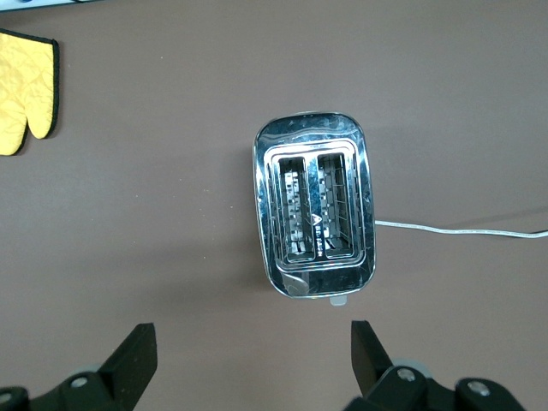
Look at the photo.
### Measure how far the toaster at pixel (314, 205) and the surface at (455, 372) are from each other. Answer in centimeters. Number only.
48

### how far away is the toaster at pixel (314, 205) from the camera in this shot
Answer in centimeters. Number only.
44

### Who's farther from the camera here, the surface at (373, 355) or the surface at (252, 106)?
surface at (252, 106)

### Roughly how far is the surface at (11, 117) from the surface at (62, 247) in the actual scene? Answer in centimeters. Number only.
25

